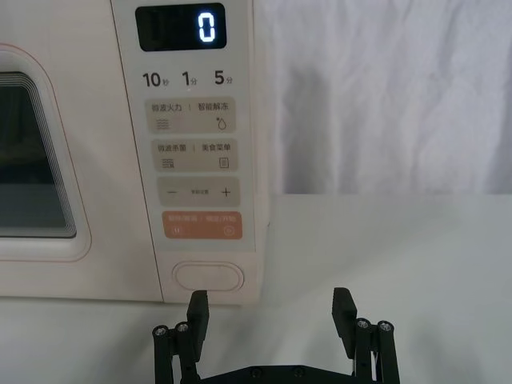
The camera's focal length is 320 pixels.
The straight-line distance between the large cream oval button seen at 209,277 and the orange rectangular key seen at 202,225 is 4.7cm.
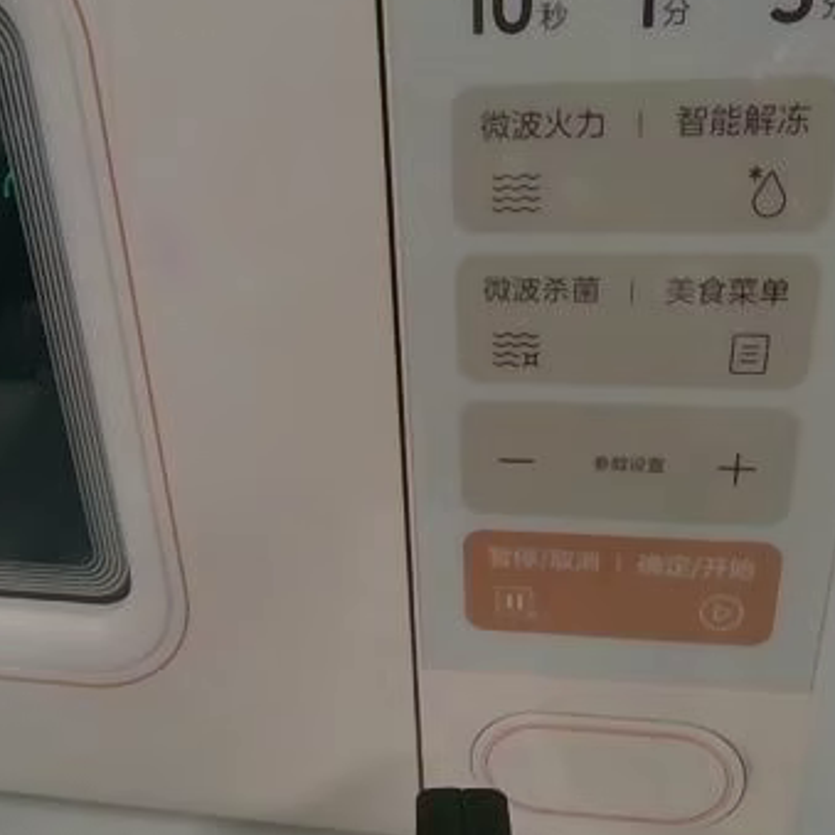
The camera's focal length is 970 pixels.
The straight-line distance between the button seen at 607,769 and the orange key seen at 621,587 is 4.7cm.
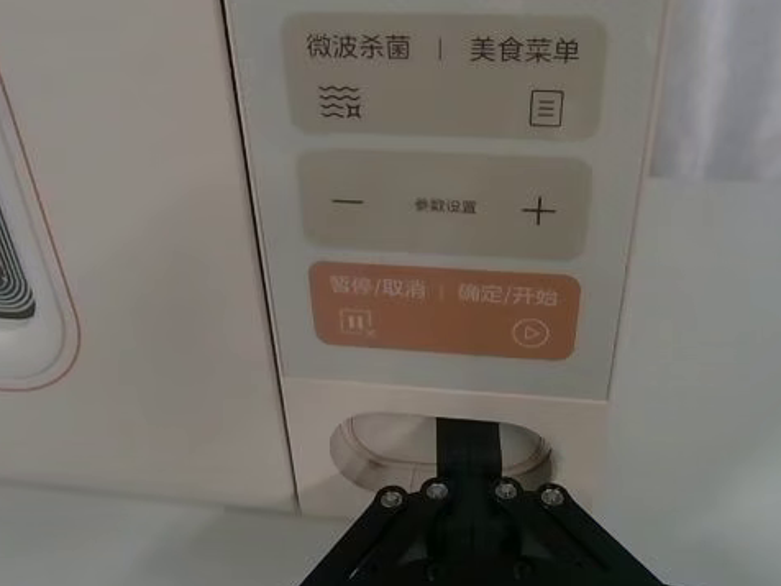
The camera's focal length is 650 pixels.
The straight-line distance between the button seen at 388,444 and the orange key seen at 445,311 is 4.6cm.
